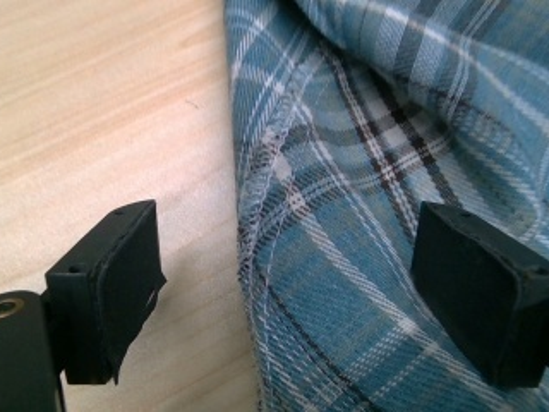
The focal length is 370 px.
What's the distance to the spot at (330,93) from the camera position? A rough figure will do.
=> Estimated at 127 mm.
At what distance from the camera does the spot at (91,388) appear? A rough figure will do.
=> 97 mm from the camera.
Work out which of the spot at (175,40) and the spot at (479,321) is closer to the camera.
=> The spot at (479,321) sits closer.
What's the 3D distance the spot at (330,93) to the spot at (48,59)? A rough figure will do.
=> roughly 109 mm
Find the distance between the spot at (302,292) and the camera. A rough figure will do.
=> About 95 mm from the camera.
The spot at (189,327) — depth? A rough figure will do.
=> The depth is 108 mm.
What's the camera depth reading for the spot at (48,59)? A rough figure will do.
=> It's about 139 mm away.
